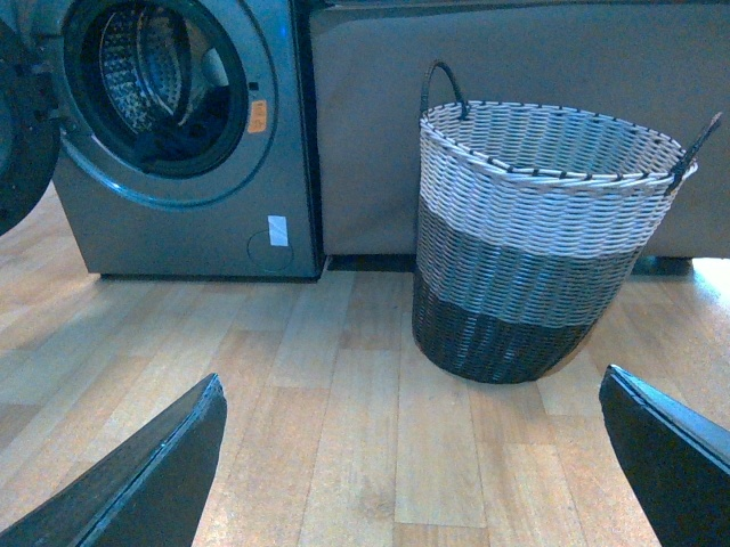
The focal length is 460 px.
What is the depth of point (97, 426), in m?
0.785
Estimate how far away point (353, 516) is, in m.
0.636
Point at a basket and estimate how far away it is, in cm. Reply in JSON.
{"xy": [543, 198], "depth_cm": 63.6}
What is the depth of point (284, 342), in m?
0.964
